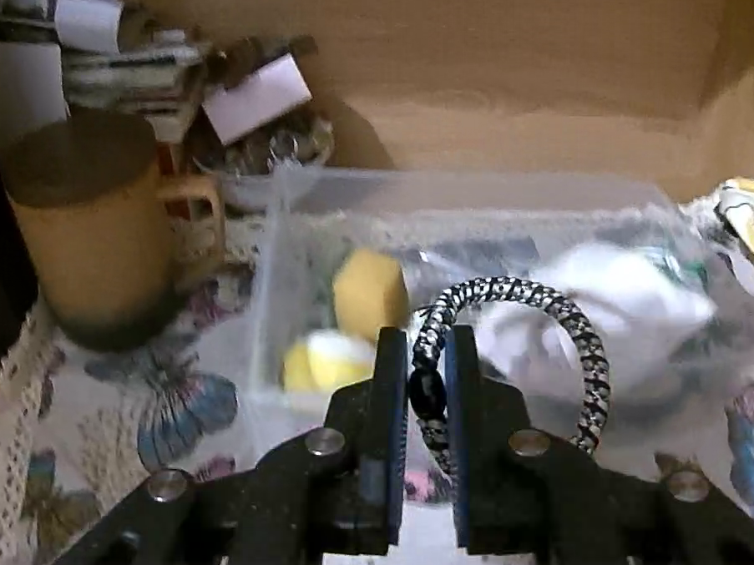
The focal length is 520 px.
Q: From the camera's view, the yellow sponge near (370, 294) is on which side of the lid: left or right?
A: right
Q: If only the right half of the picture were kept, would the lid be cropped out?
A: yes
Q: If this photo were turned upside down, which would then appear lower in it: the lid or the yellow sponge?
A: the lid
